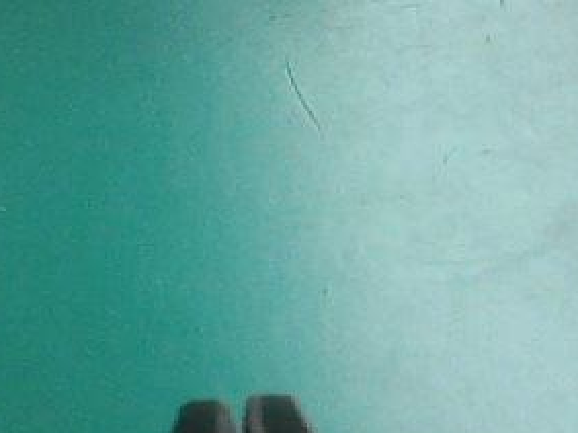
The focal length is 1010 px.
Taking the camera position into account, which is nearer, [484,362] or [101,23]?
[484,362]

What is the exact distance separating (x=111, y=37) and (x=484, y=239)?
0.10m

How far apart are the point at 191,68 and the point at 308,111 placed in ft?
0.10

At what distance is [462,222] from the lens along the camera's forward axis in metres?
0.22

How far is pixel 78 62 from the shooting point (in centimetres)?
24.5

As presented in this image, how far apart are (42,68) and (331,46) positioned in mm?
71

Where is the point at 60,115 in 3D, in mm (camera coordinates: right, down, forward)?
(-55, -24, 241)

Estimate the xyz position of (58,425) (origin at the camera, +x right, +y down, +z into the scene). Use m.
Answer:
(-0.050, 0.045, 0.218)

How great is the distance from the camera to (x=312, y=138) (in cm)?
23.3

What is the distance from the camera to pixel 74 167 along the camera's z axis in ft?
0.78

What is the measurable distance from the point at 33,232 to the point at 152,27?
0.06 m

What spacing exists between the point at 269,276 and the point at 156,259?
26 mm

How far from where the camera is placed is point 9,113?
24.3cm

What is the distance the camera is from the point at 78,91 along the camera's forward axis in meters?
0.24

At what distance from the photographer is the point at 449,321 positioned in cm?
21.8

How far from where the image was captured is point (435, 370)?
8.44 inches

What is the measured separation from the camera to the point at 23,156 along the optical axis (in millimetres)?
238

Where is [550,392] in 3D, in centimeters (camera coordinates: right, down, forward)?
(5.3, 3.6, 21.1)

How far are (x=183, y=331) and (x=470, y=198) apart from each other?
7.0 centimetres
